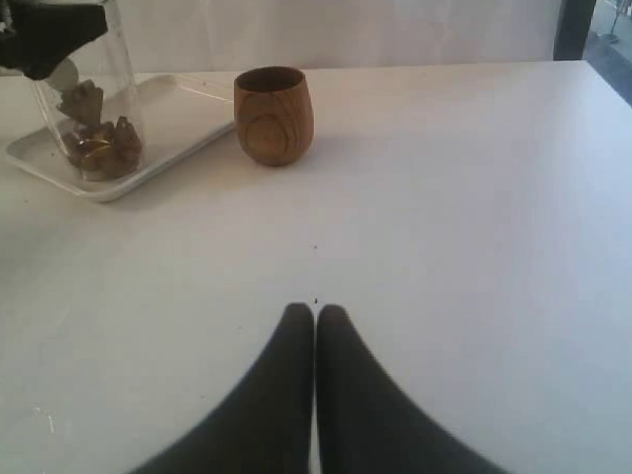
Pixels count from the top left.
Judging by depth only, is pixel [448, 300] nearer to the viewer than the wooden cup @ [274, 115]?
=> Yes
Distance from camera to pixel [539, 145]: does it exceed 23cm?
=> Yes
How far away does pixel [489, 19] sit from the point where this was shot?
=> 63.0cm
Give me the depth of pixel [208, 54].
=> 67.8cm
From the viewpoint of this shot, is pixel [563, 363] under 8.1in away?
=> No
